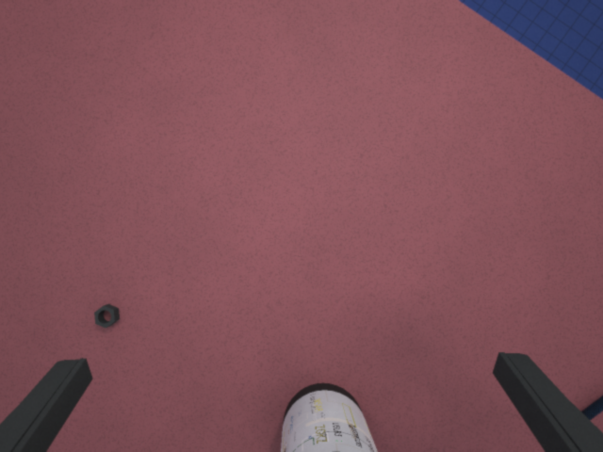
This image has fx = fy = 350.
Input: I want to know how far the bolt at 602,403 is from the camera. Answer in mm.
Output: 282 millimetres
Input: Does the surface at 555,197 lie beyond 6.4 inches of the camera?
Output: yes
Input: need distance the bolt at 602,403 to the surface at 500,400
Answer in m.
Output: 0.076 metres
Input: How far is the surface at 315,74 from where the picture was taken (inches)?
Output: 11.9 inches
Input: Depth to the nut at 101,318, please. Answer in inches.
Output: 11.2 inches
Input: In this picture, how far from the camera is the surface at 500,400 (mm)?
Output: 289 millimetres
